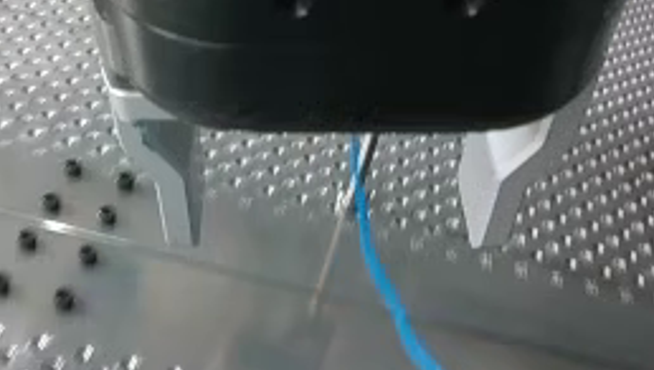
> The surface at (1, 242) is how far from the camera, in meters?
0.368 m.
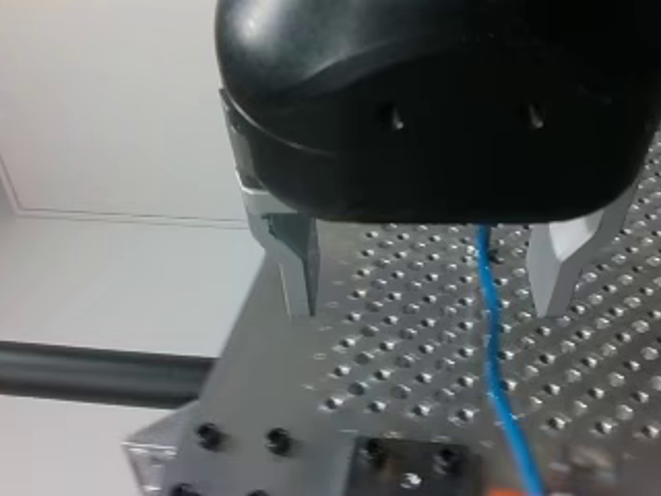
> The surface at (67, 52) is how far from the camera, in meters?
1.471 m.
